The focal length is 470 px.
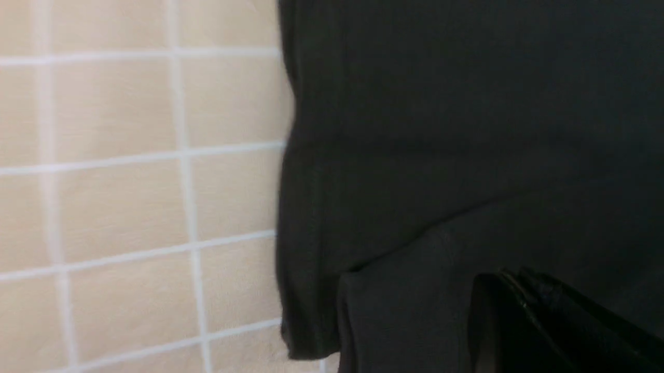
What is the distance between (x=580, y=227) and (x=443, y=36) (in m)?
0.12

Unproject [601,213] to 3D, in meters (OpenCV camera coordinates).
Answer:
(0.139, 0.011, 0.245)

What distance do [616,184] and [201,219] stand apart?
21.3 cm

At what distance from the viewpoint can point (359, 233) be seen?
209 millimetres

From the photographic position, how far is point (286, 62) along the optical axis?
0.20 metres

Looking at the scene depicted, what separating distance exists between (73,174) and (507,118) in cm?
18.8

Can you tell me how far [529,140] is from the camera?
0.750ft

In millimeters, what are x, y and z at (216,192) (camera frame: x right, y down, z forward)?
(-49, 0, 193)

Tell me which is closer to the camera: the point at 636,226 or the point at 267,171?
the point at 267,171

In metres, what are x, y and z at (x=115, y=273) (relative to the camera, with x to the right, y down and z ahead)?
(-0.085, 0.032, 0.183)

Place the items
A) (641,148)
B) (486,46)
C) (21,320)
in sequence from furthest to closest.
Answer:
(641,148)
(486,46)
(21,320)

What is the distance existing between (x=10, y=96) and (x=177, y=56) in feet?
0.20

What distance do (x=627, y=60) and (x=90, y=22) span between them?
0.25 metres

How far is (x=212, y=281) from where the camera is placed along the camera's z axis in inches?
7.63

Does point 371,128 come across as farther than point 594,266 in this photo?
No

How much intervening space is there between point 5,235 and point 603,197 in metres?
0.27

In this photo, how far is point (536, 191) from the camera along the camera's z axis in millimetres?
235

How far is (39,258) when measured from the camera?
0.17 metres

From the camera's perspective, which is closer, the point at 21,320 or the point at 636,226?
the point at 21,320

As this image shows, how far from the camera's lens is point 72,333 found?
179 mm

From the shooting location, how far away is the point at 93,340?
18.1cm

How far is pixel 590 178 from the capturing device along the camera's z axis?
245mm

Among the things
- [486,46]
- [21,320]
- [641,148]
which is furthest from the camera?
[641,148]
